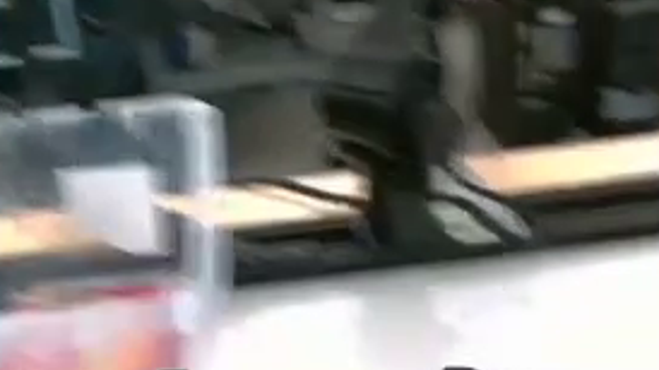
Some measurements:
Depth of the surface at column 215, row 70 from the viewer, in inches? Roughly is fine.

Its depth is about 110 in.

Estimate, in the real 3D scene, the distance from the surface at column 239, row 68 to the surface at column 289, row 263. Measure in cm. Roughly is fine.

Approximately 234 cm.

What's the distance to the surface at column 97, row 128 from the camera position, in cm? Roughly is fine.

Around 48 cm.

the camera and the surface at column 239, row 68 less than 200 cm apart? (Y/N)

N.

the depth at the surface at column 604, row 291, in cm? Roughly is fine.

53 cm.

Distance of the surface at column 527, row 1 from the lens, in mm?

Around 2817 mm.

